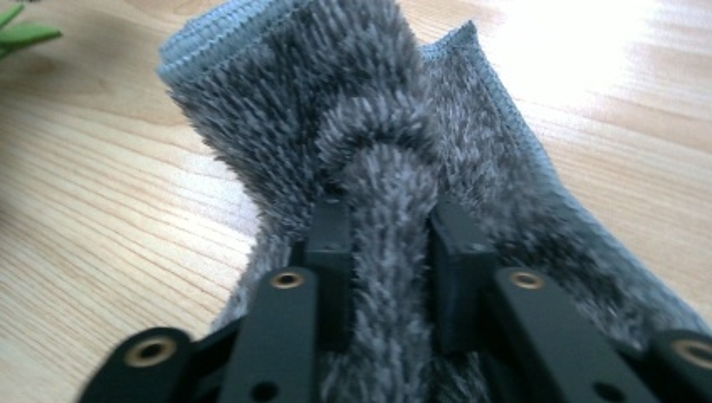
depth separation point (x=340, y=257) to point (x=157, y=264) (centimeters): 4.8
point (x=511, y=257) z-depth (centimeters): 9.2
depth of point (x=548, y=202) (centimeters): 9.3
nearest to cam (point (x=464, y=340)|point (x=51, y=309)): point (x=464, y=340)
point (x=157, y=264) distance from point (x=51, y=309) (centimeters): 3.5
